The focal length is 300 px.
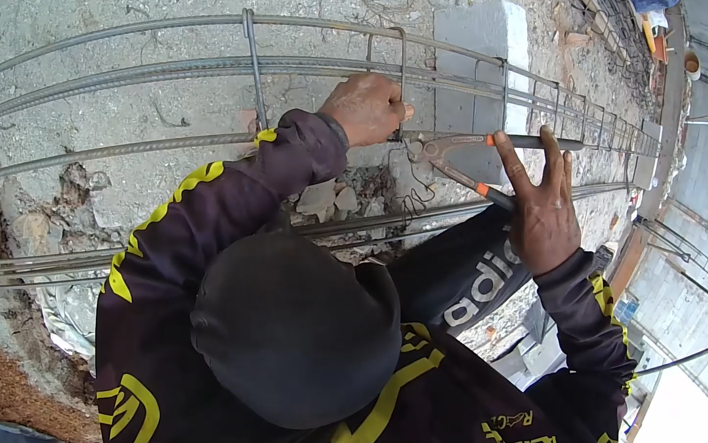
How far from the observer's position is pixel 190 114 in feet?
1.321

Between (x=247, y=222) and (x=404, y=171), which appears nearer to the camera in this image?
(x=247, y=222)

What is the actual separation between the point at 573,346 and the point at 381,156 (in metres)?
0.500

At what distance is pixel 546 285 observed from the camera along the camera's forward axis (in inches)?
10.67

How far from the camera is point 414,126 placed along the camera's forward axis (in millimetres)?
628

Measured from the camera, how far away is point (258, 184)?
0.813 feet

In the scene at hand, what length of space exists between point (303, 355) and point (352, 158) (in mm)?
508

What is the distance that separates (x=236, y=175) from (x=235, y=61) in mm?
112

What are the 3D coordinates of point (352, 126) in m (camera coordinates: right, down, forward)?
(-0.001, -0.086, 0.263)

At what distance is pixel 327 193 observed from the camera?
661 millimetres

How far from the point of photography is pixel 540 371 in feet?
4.991

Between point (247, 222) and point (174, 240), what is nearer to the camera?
point (174, 240)

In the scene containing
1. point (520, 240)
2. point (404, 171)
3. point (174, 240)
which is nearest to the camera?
point (174, 240)

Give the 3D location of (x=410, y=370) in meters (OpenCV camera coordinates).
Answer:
(0.049, 0.126, 0.231)

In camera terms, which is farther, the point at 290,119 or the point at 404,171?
the point at 404,171

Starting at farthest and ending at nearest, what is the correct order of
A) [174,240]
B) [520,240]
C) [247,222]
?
[520,240]
[247,222]
[174,240]

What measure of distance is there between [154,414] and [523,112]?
0.649 meters

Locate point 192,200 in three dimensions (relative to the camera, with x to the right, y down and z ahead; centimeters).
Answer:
(-14.1, -1.7, 23.5)

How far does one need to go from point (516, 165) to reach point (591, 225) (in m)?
1.883

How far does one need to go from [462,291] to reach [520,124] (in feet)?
1.055

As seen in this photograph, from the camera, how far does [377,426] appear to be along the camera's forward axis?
0.560ft

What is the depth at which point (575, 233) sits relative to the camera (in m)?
0.266

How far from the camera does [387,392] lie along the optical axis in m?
0.207
